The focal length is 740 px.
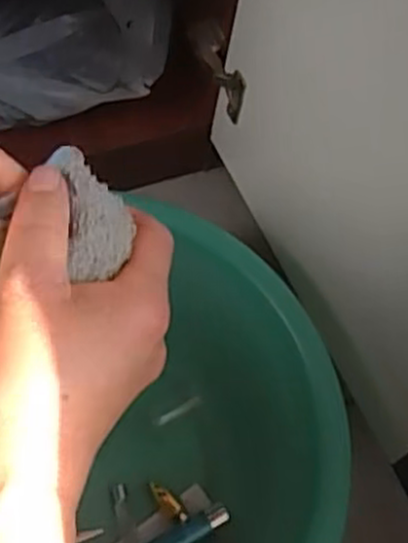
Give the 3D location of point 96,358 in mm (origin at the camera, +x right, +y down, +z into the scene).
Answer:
(-35, 28, 246)

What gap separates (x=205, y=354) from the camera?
69.3 cm

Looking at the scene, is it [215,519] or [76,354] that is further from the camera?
[215,519]

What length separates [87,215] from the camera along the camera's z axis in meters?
0.28

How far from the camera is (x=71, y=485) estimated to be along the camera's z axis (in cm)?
23.8

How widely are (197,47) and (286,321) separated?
0.976ft

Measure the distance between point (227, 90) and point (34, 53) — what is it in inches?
7.51

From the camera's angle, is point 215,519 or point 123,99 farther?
point 123,99

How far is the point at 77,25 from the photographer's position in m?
0.69

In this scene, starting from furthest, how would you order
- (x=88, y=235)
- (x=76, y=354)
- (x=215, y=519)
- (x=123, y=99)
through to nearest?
(x=123, y=99) > (x=215, y=519) > (x=88, y=235) > (x=76, y=354)

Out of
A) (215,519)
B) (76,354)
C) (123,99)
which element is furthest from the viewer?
(123,99)

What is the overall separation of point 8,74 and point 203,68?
0.638 feet

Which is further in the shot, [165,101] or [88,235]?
[165,101]

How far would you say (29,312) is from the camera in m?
0.25

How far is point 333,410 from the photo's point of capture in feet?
1.95

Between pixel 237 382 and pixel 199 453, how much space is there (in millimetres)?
72

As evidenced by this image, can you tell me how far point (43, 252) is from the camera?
0.26 metres

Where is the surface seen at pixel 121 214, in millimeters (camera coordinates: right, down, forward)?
(-32, -22, 286)

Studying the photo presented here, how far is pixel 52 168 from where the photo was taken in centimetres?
27.9

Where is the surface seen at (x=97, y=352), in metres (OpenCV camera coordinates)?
(-0.035, 0.026, 0.247)

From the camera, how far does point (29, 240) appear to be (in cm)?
26.0

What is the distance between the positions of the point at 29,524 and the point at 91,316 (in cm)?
6.6

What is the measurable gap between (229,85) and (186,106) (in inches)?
2.69
